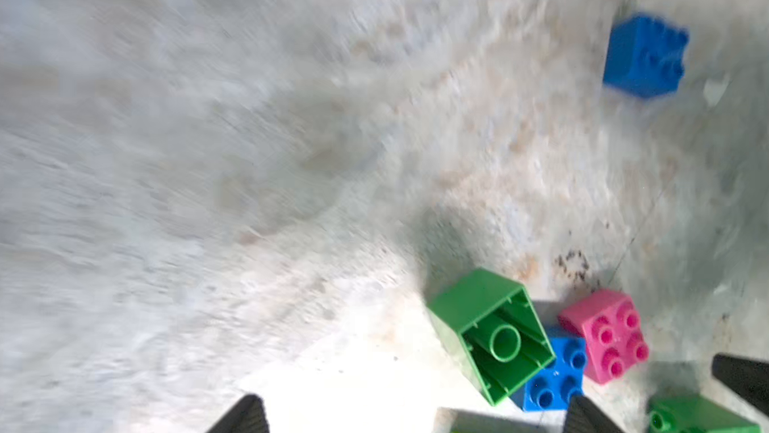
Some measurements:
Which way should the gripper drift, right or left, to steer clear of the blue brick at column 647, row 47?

Left

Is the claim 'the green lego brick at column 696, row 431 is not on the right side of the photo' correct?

No

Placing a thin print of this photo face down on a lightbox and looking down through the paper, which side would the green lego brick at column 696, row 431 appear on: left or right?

Left

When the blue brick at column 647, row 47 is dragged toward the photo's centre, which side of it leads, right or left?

Left

